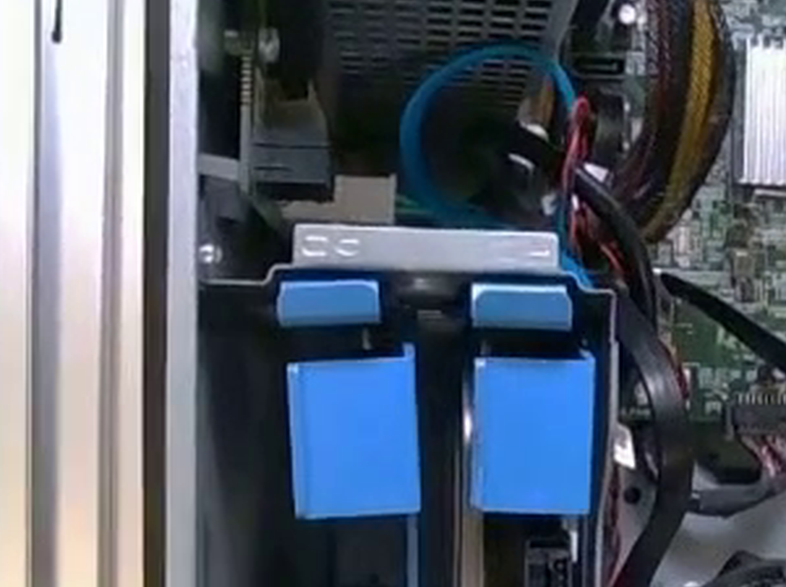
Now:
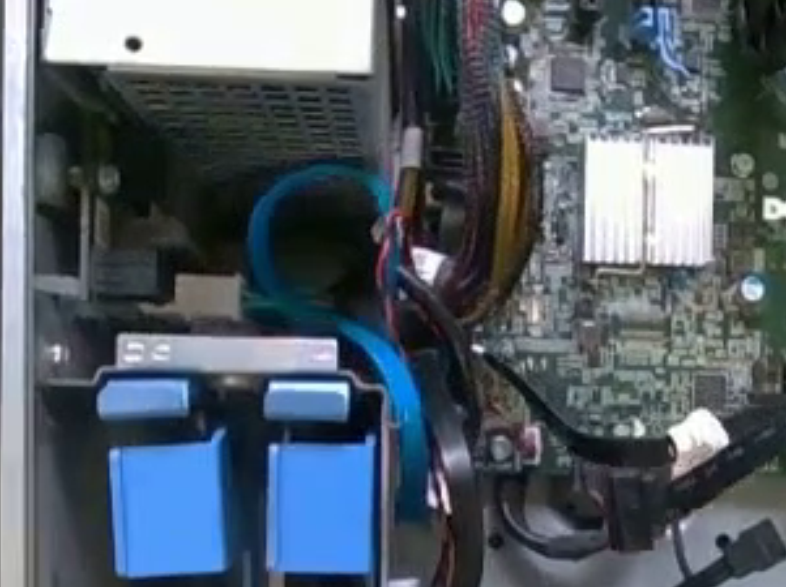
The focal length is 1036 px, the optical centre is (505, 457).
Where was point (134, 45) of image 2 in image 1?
out of view
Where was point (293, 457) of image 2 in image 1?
[501, 375]
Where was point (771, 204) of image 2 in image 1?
out of view
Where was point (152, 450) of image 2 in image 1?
[336, 364]
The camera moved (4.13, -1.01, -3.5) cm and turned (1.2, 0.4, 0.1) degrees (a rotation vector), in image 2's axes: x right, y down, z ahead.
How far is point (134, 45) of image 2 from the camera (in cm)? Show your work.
Same point in image 1: out of view, so can't triangulate
Depth by eye ~ 19.4 cm
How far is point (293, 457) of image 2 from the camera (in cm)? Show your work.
Same point in image 1: (501, 375)
Lens distortion: small
Without the rotation = (501, 375) rotated by (-1.2, -0.4, -0.1) degrees = (494, 397)
Disparity in x = 494 - 293 = 201 px
Pixels from centre = 494 - 505 = -11 px
Depth = (focal length * move right - pixels from centre * move ahead) / disparity = (1036 * 4.13 - (-11) * (-3.5)) / 201 = (4278.68 - 38.5) / 201 = 4240.18 / 201 = 21.1 cm
